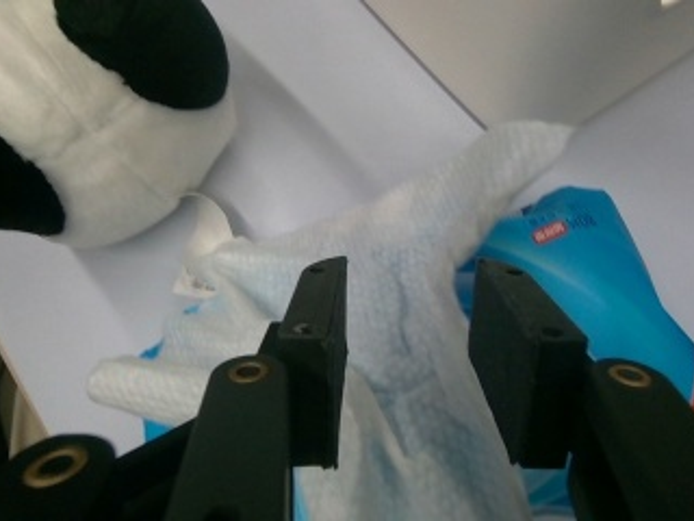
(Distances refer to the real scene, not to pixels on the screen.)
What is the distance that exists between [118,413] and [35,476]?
0.213 metres

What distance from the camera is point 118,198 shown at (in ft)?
0.743

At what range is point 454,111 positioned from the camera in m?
0.278

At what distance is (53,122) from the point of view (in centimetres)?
19.5

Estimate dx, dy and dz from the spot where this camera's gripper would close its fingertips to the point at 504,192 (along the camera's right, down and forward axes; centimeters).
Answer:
(4.7, -3.5, 6.6)

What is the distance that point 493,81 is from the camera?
0.230 meters

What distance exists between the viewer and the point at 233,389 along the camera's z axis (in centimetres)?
6.6

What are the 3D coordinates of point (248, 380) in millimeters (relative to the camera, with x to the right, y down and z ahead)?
(-14, 17, 69)

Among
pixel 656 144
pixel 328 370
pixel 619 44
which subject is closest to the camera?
pixel 328 370

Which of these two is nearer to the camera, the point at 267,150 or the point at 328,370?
the point at 328,370

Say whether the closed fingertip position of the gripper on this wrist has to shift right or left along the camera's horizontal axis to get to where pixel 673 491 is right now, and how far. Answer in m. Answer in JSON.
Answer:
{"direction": "right", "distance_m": 0.021}

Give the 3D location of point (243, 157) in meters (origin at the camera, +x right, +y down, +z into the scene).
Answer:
(-0.062, -0.062, 0.286)

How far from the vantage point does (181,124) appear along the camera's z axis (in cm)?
22.6

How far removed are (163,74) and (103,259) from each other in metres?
0.126

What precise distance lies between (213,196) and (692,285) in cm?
26.2

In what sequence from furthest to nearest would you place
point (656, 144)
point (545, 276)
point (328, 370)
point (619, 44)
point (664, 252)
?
point (656, 144), point (664, 252), point (619, 44), point (545, 276), point (328, 370)

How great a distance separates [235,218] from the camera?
272 mm

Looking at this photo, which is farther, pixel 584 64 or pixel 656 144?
pixel 656 144

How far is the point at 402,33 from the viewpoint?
28.5 cm

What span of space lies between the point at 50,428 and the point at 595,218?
10.97 inches

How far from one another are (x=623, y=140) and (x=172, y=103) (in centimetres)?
23.9

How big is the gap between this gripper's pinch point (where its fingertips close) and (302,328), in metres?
0.039

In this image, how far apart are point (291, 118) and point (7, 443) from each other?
0.314m

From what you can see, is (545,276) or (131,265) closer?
(545,276)

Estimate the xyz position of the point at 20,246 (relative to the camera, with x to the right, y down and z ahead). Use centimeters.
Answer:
(-19.4, -0.8, 28.5)

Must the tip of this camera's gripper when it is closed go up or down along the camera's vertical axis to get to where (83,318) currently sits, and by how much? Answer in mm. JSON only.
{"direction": "down", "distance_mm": 23}

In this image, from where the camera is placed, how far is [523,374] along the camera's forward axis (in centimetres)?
7.5
